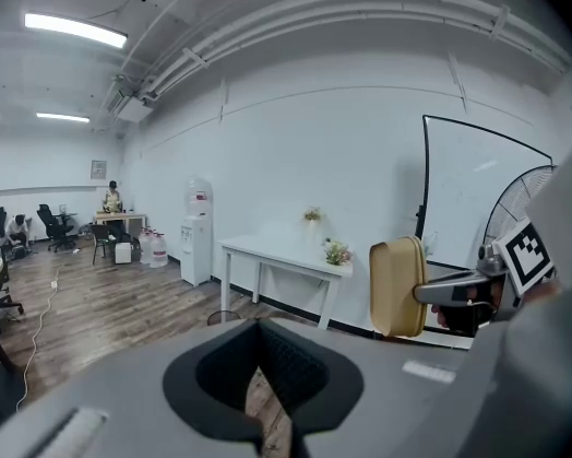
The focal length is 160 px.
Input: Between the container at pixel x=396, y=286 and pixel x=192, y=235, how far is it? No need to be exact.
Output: 1.9 metres or so.
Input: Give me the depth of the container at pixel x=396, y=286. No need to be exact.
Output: The container at pixel x=396, y=286 sits about 0.2 metres away.
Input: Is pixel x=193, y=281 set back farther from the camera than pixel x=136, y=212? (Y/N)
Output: N
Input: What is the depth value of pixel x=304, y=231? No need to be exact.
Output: It's roughly 1.5 metres from the lens.
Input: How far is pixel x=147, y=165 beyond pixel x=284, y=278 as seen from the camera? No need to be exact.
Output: Pixel x=147, y=165 is 1.0 metres farther back.
